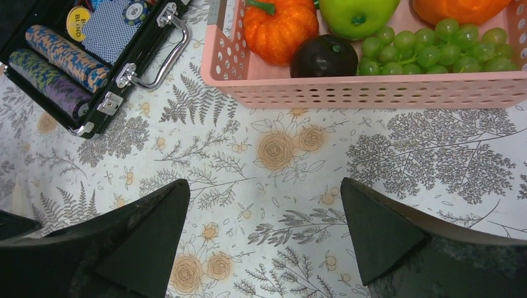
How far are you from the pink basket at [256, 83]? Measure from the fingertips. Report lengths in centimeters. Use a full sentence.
Distance from the claw tips to the pink basket is estimated at 11.4 centimeters.

